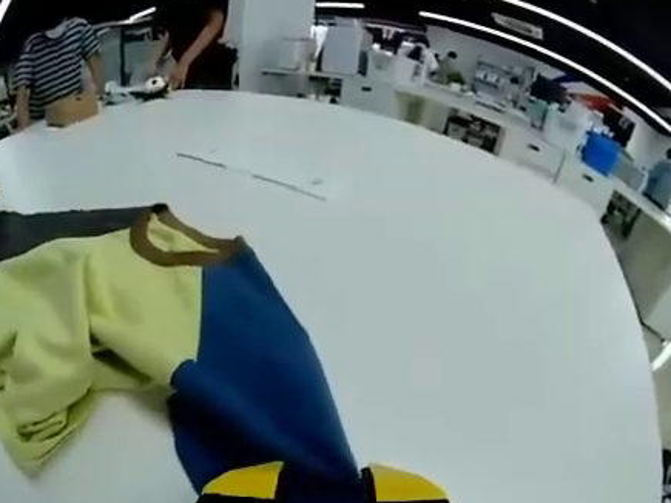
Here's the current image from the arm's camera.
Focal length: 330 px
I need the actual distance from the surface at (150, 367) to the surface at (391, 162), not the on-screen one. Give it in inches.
18.4 in
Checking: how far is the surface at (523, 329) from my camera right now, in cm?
24.7 cm
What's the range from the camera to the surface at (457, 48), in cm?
462.7 cm
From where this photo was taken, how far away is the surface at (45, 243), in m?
0.258 m
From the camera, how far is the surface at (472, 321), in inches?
9.7 in
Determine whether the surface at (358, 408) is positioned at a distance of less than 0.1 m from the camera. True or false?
False
